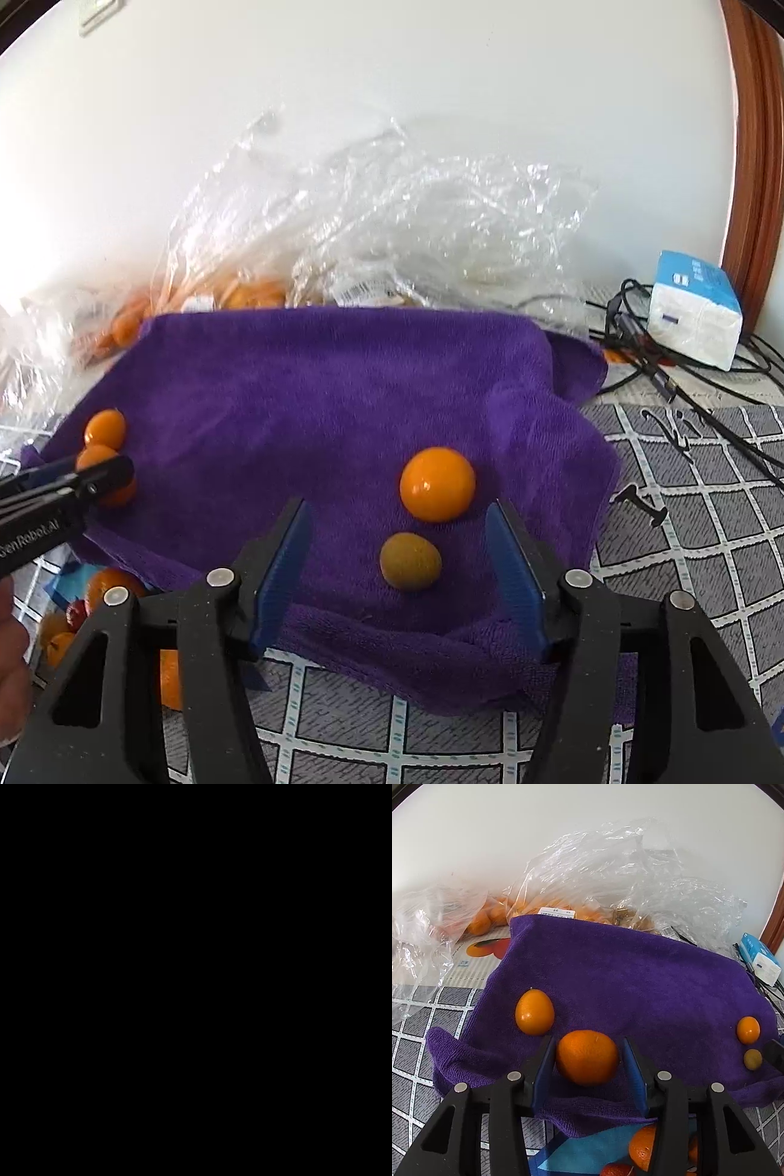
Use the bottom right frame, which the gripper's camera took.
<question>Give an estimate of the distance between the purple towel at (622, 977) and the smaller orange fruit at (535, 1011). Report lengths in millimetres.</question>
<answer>114mm.</answer>
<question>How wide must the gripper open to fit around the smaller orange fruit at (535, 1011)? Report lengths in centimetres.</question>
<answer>3.1cm.</answer>
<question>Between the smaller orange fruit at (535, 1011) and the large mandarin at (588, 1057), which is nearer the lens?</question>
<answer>The large mandarin.</answer>
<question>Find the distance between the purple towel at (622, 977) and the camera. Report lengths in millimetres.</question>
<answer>210mm.</answer>
